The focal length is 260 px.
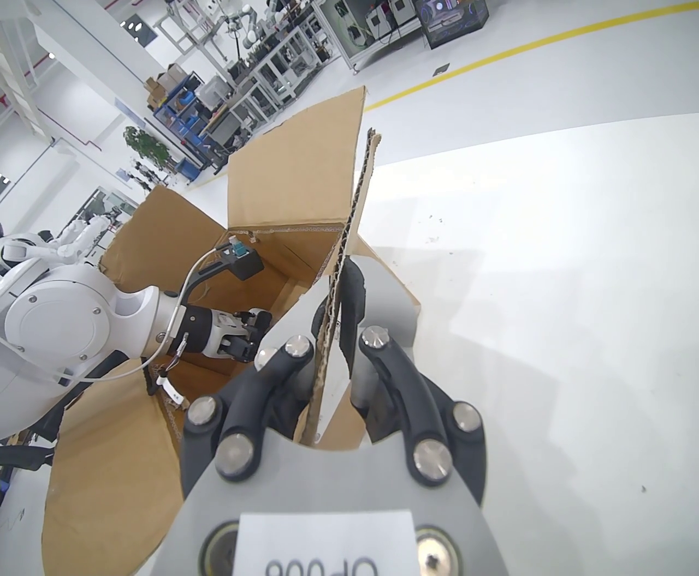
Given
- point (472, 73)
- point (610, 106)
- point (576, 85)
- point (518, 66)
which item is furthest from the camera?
point (472, 73)

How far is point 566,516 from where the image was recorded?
6.53 inches

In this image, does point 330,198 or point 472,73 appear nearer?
point 330,198

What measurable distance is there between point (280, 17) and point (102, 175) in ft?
17.579

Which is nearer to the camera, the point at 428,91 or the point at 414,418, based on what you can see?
the point at 414,418

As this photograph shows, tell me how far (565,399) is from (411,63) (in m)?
2.987

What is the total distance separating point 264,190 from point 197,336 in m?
0.196

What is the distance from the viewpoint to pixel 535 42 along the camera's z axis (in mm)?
1425

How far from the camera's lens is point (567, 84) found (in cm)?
113.4

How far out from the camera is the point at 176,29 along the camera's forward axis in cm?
419.5

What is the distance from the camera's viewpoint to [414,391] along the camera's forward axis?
0.071m

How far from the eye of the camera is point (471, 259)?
12.61 inches

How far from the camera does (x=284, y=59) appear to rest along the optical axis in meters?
4.143

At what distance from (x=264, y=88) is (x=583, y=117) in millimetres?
4630

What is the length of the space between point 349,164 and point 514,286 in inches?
8.41

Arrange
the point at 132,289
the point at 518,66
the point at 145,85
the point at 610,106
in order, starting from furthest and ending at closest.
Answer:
the point at 145,85 → the point at 518,66 → the point at 610,106 → the point at 132,289

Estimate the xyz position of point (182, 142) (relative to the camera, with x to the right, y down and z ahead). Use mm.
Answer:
(-3120, -2733, 5048)

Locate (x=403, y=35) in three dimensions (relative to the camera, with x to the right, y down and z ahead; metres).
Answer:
(0.644, -2.489, 2.497)

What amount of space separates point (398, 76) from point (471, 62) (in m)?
0.773

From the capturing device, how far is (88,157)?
18.713 feet

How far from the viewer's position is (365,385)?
8.6 centimetres

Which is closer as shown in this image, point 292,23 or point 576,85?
point 576,85

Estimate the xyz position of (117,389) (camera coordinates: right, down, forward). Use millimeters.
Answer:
(-260, 128, 295)
